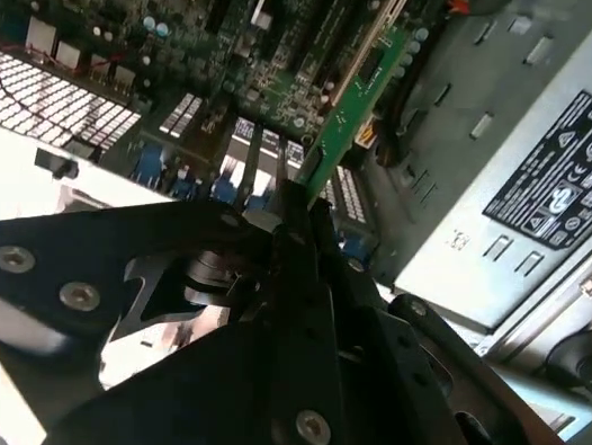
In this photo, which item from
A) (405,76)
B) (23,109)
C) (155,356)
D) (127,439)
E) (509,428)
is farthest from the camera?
(155,356)

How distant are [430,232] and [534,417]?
13.1 centimetres

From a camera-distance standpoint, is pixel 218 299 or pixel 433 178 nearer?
pixel 218 299

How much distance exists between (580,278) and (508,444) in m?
0.413

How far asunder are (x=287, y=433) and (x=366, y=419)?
0.081ft

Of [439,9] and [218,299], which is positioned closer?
[218,299]

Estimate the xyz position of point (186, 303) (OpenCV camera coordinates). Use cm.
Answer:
(-2.7, 2.0, 10.8)

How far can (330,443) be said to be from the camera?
64mm

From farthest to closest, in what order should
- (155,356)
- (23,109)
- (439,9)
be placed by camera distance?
(155,356)
(439,9)
(23,109)

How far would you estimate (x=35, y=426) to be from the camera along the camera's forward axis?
0.060 m

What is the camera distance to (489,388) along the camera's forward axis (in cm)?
10.3

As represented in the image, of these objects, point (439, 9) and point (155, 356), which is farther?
point (155, 356)

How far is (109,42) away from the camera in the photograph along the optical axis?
30.5 centimetres

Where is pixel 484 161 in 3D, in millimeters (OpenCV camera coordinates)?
(85, -27, 206)

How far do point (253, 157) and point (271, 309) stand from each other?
200mm

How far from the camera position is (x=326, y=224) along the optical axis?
0.495 feet

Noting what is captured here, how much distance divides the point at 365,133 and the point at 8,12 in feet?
0.857

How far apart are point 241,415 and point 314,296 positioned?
0.035 meters

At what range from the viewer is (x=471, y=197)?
21.1 cm

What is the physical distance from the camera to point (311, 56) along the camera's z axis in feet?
1.035

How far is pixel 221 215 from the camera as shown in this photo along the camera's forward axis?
116 mm

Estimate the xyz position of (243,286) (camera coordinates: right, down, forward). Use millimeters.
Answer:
(-14, 17, 115)

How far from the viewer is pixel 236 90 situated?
0.328m
